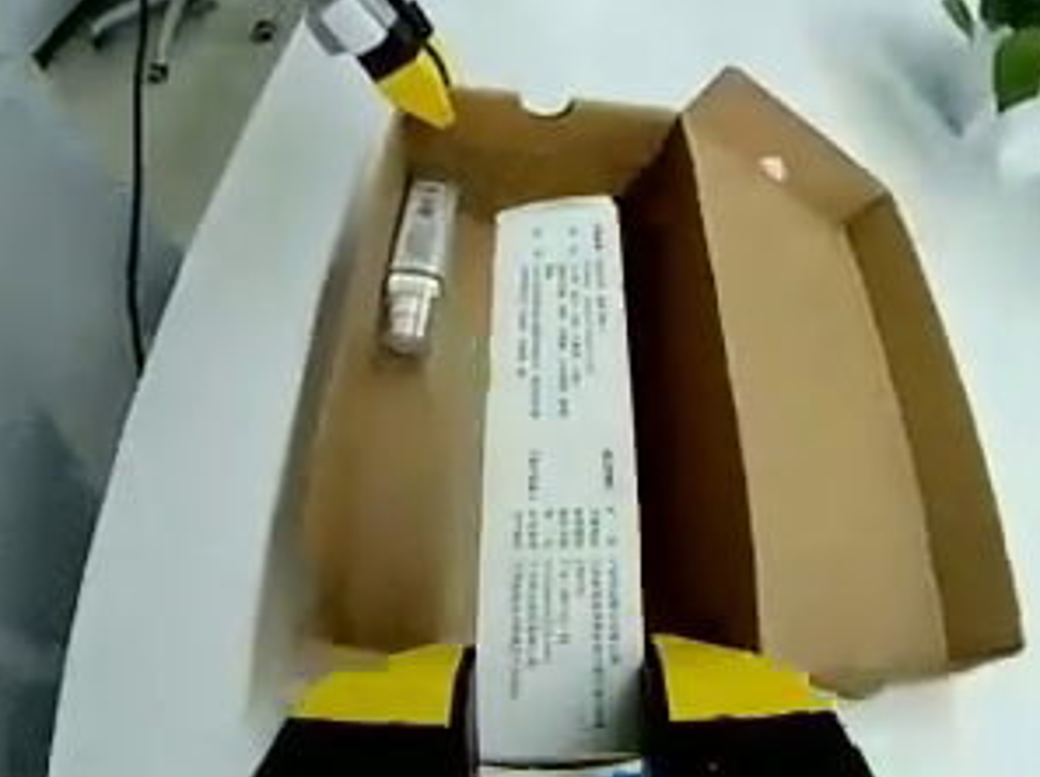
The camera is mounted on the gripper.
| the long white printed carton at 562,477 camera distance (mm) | 131 |
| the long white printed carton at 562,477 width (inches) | 1.1 |
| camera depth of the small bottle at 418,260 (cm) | 37.7 |
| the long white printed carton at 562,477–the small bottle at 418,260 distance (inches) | 10.4 |
